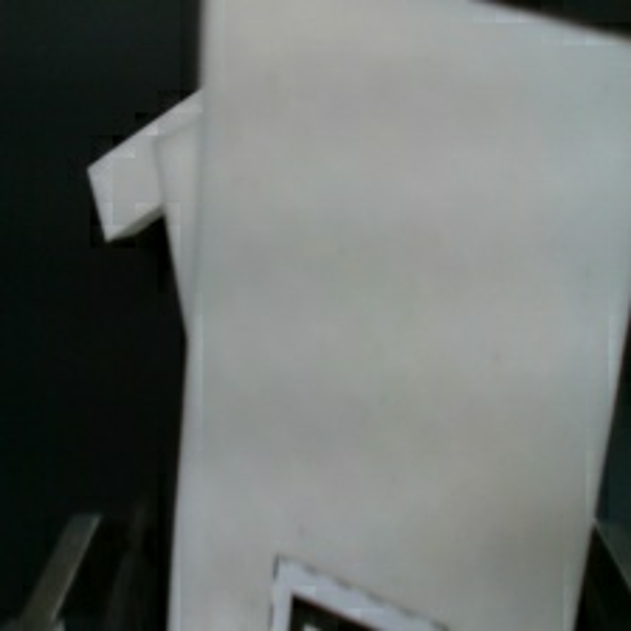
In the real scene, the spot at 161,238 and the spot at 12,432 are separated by 11 cm, point to point.
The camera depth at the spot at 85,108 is 23 cm.
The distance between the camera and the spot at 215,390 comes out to 8 cm.
